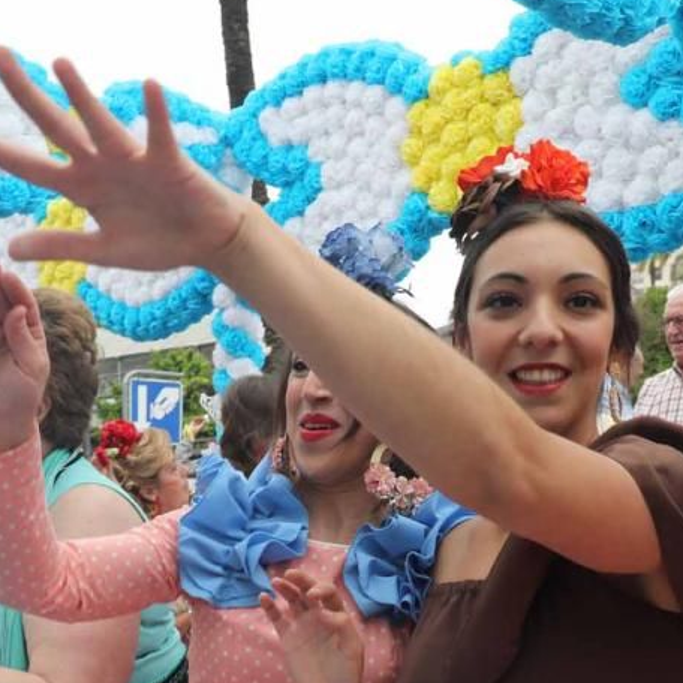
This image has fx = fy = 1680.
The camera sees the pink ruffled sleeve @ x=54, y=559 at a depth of 199 cm.
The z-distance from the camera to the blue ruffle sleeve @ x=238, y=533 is 212 cm.
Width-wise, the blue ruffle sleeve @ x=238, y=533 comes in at 15 cm.
